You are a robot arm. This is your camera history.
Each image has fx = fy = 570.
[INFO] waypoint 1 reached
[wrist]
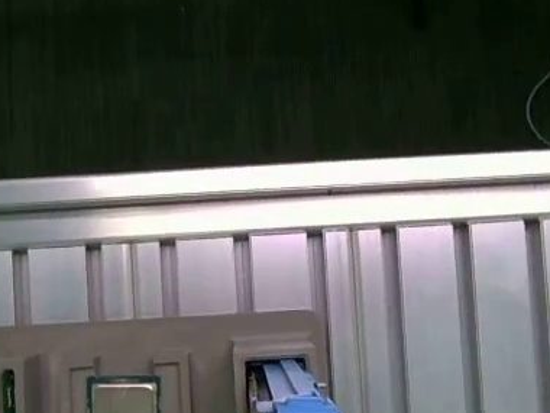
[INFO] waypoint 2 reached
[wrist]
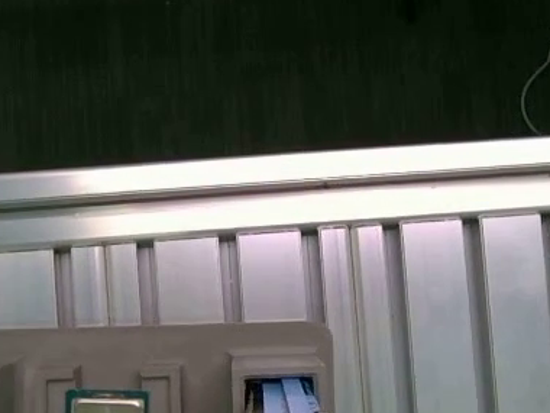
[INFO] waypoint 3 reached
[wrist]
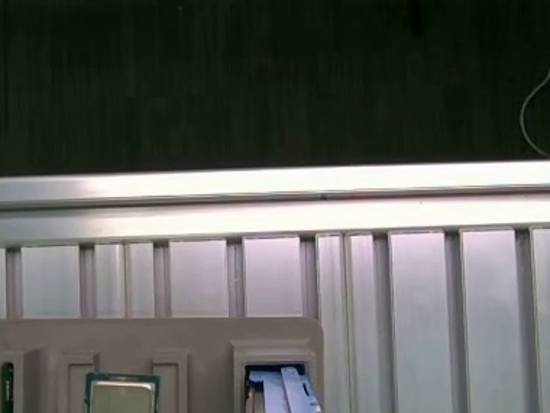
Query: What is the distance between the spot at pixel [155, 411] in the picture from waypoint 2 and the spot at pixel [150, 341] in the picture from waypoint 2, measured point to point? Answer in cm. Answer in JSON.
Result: {"estimate_cm": 3.1}
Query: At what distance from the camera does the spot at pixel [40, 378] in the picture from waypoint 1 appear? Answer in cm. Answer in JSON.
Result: {"estimate_cm": 28.0}
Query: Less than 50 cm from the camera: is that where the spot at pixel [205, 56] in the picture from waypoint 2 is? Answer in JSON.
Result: {"estimate": false}
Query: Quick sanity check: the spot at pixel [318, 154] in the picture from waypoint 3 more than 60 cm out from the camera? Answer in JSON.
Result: {"estimate": true}
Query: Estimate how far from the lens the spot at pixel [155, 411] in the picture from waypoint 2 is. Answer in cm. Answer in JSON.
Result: {"estimate_cm": 24.8}
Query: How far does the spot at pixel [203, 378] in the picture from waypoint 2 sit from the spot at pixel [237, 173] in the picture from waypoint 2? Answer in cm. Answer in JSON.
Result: {"estimate_cm": 9.9}
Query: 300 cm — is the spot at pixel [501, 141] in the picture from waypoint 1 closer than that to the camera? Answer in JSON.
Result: {"estimate": true}
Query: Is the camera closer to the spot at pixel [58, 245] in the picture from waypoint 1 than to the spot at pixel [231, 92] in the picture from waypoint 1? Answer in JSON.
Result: {"estimate": true}
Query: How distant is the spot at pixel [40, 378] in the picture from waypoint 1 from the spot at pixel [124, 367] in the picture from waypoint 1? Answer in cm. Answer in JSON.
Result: {"estimate_cm": 4.3}
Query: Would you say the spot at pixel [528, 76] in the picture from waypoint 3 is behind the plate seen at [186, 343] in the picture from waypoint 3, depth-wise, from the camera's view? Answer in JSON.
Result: {"estimate": true}
